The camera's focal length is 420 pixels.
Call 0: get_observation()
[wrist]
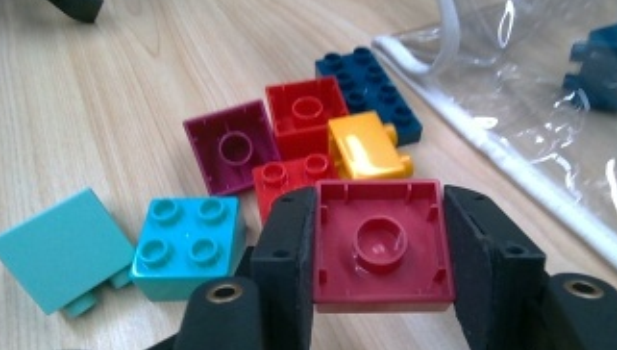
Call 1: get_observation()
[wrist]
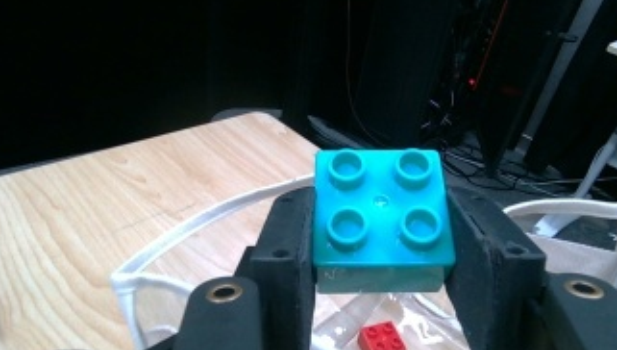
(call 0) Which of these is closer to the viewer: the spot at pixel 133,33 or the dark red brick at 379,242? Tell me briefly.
The dark red brick at 379,242 is in front.

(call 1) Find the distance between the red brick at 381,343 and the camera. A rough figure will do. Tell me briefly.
Roughly 14 inches.

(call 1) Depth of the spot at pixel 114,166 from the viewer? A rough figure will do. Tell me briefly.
It's 21 inches away.

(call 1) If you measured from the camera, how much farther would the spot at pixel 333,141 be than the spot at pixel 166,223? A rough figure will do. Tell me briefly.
The spot at pixel 333,141 sits 55 inches further back.

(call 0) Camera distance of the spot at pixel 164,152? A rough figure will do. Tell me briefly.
8 inches or so.

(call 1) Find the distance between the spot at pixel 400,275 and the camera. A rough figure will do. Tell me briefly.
Maybe 4 inches.

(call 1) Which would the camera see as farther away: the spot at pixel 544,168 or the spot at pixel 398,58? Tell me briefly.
I'd go with the spot at pixel 544,168.

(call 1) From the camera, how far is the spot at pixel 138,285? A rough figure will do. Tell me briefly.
Around 9 inches.

